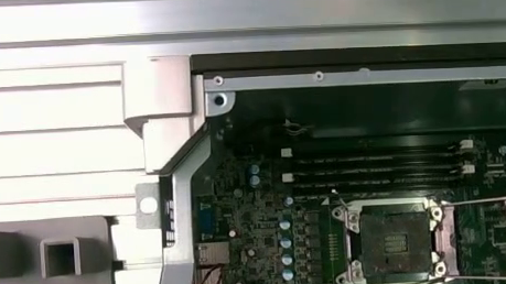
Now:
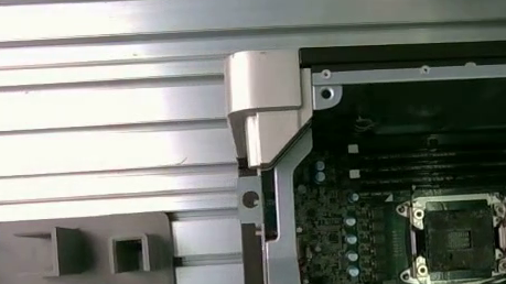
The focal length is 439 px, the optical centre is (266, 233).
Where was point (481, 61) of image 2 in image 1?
[377, 66]
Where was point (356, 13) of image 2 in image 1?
[296, 17]
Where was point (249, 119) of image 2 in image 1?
[145, 126]
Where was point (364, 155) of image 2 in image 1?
[299, 159]
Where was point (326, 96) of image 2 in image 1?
[219, 102]
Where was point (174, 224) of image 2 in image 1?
[114, 227]
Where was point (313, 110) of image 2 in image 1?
[206, 117]
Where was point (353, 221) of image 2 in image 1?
[287, 225]
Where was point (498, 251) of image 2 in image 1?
[435, 255]
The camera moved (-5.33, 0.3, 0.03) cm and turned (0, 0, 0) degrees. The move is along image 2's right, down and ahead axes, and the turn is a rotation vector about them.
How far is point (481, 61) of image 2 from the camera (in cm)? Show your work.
Match in image 1: (377, 66)
Lens distortion: small
With the camera's turn undone = (377, 66) rotated by (0, 0, 0) degrees = (377, 66)
Parallax in x = 377 - 481 = -104 px
Pixels from centre = 377 - 266 = 111 px
Depth = (focal length · move right - pixels from centre · move ahead) / parallax = (439 · (-5.33) - 111 · 0.03) / (-104) = (-2339.87 - 3.33) / (-104) = -2343.2 / (-104) = 22.5 cm
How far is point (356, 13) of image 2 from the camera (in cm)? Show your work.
Match in image 1: (296, 17)
Lens distortion: small
With the camera's turn undone = (296, 17) rotated by (0, 0, 0) degrees = (296, 17)
Parallax in x = 296 - 356 = -60 px
Pixels from centre = 296 - 266 = 30 px
Depth = (focal length · move right - pixels from centre · move ahead) / parallax = (439 · (-5.33) - 30 · 0.03) / (-60) = (-2339.87 - 0.9) / (-60) = -2340.77 / (-60) = 39.0 cm
